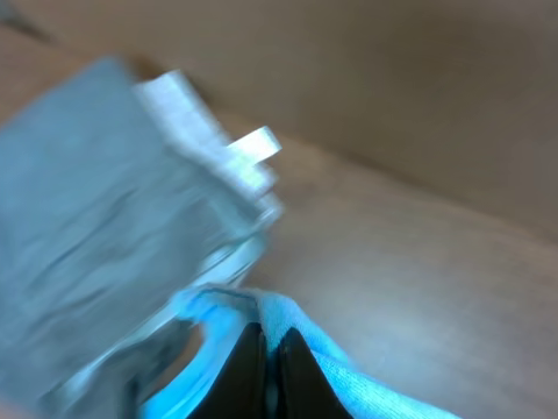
The distance between the lens and pixel (136, 176) is 33 cm.
Comparing pixel (448, 298) with pixel (158, 278), the nearer to the camera is pixel (158, 278).
The z-distance from the camera to pixel (414, 54) is 26 cm.
Pixel (556, 300) sits 38 cm from the camera.
Looking through the camera, pixel (369, 226) is about 41 cm away.
The estimated distance from pixel (414, 54) to pixel (136, 176) is 24 cm.
Measured in 3D, the distance from pixel (158, 278) to pixel (556, 300) is 39 cm.
Measured from the camera, pixel (462, 221) is 41 cm away.
